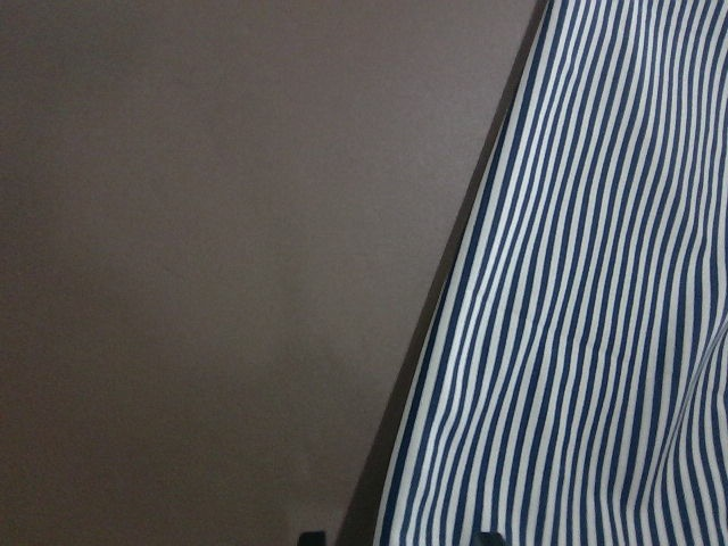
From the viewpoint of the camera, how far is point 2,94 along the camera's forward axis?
0.545ft

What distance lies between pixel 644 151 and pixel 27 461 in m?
0.270

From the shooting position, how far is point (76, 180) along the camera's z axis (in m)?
0.168

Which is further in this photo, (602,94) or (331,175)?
(602,94)

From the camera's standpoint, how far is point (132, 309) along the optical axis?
16.7 centimetres

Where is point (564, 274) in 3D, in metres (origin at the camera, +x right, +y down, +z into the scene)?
(0.083, -0.001, 0.220)

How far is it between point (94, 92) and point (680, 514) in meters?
0.270

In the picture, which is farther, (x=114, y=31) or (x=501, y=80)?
(x=501, y=80)

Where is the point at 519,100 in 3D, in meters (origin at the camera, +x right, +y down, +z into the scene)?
(0.067, -0.076, 0.230)

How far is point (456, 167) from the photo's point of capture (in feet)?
0.705

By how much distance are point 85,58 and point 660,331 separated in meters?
0.247

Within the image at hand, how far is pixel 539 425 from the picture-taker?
0.666 feet

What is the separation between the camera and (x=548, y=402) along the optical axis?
20.6 cm

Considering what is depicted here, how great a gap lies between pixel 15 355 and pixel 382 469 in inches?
4.73

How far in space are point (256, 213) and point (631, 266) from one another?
16.3 cm

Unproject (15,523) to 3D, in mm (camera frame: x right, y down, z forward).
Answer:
(-98, 69, 147)

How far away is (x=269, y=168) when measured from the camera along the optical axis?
190 mm

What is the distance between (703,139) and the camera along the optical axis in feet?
0.851

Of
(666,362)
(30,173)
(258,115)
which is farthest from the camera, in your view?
(666,362)

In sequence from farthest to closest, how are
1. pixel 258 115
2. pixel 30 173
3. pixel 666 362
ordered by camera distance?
pixel 666 362, pixel 258 115, pixel 30 173

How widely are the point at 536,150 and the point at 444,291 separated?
78 mm

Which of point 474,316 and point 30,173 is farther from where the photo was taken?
point 474,316

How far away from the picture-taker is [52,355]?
157 millimetres
